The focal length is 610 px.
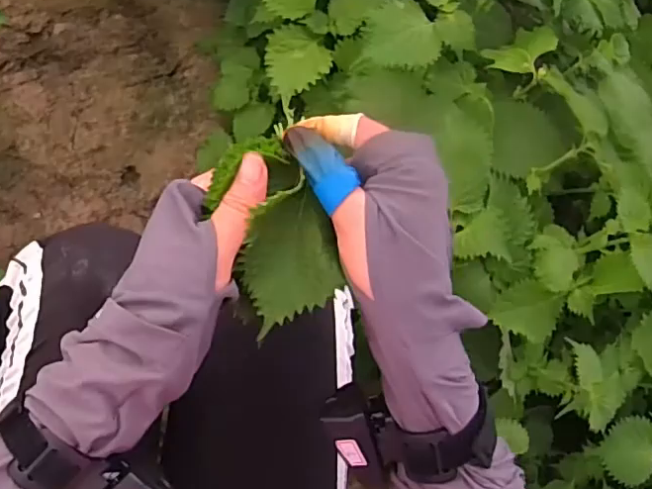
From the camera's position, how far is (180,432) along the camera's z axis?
0.489m

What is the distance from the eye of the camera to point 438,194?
0.320 m

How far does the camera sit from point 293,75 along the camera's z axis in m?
0.592

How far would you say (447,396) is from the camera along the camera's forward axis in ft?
1.044

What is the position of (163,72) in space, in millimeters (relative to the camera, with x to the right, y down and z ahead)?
(-227, -256, 856)

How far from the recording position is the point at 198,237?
29.7cm

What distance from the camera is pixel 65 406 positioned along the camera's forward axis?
0.882 ft

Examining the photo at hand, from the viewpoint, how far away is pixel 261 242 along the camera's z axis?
329mm

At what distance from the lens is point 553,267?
497 mm

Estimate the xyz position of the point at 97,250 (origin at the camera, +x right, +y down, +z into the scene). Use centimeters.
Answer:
(-15.8, 0.3, 40.2)

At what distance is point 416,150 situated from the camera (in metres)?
0.321
